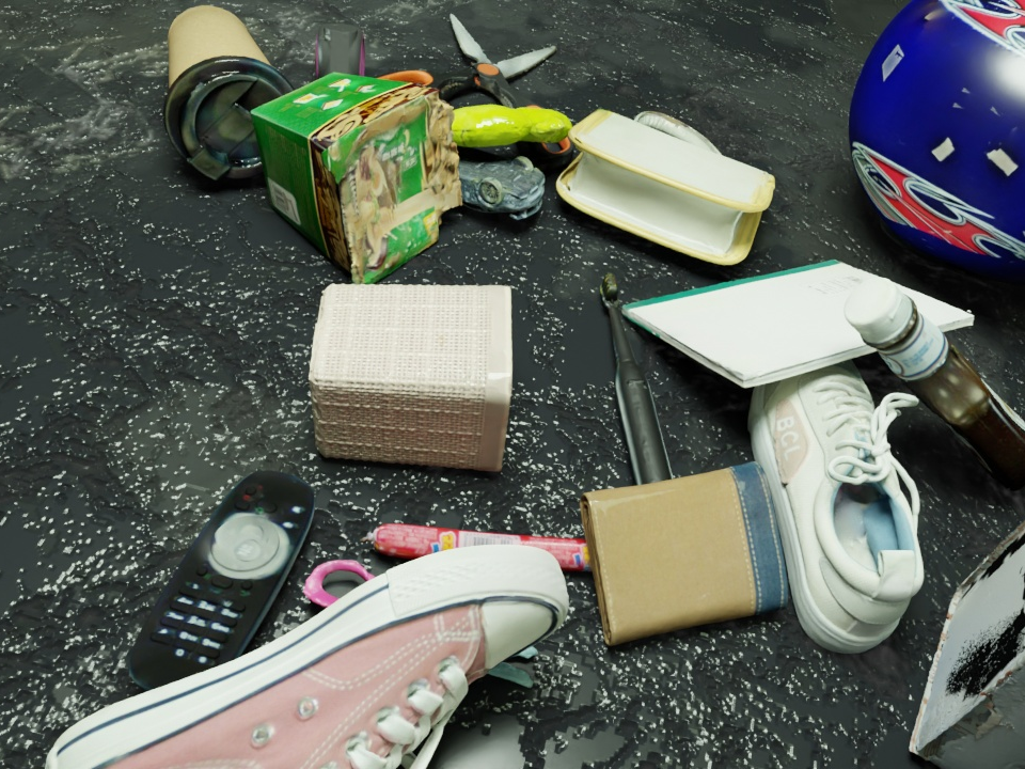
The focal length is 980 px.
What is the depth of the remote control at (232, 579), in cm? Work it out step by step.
Edges: (280, 472), (150, 689)
Physical size parallel to the image plane ≈ 13.3 cm
Apparent size = √((280 − 150)² + (689 − 472)²) = 253 px
Depth = focal length × physical size ÷ apparent size = 980 × 13.3 ÷ 253 = 51.5 cm
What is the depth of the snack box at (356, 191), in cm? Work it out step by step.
Edges: (359, 75), (359, 283)
Physical size parallel to the image plane ≈ 14.6 cm
Apparent size = 283 − 75 = 208 px
Depth = focal length × physical size ÷ apparent size = 980 × 14.6 ÷ 208 = 68.8 cm
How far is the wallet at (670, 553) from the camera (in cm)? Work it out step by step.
Edges: (591, 570), (778, 534)
Physical size parallel to the image plane ≈ 11.1 cm
Apparent size = √((778 − 591)² + (570 − 534)²) = 190 px
Depth = focal length × physical size ÷ apparent size = 980 × 11.1 ÷ 190 = 57.3 cm
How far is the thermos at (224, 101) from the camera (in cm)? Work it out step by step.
Edges: (216, 6), (216, 180)
Physical size parallel to the image plane ≈ 12.9 cm
Apparent size = 180 − 6 = 174 px
Depth = focal length × physical size ÷ apparent size = 980 × 12.9 ÷ 174 = 72.7 cm
